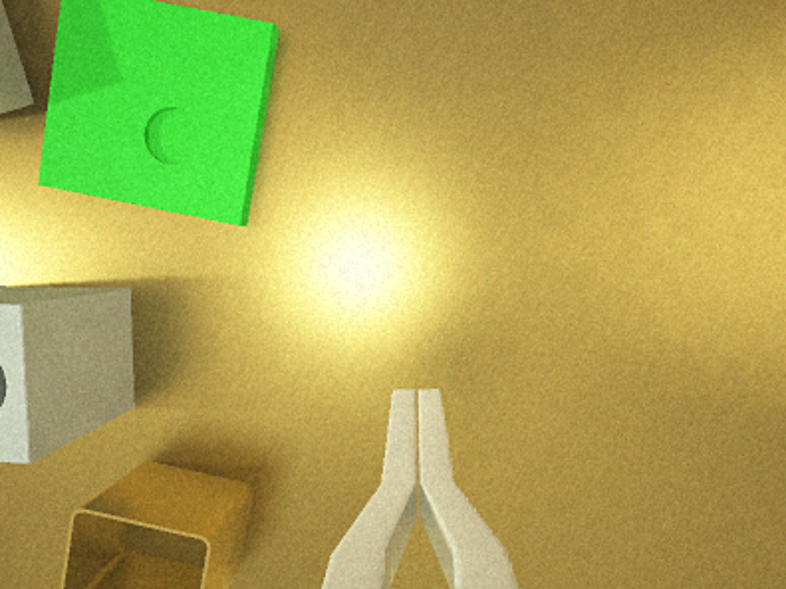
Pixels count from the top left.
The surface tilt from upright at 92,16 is 90 deg.
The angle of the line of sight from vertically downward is 9 deg.
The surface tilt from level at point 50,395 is 90 deg.
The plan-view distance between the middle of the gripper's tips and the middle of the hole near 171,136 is 176 mm.
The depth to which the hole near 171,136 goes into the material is 3 mm.
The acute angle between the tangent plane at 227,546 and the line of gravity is 0 deg.
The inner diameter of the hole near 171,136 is 31 mm.
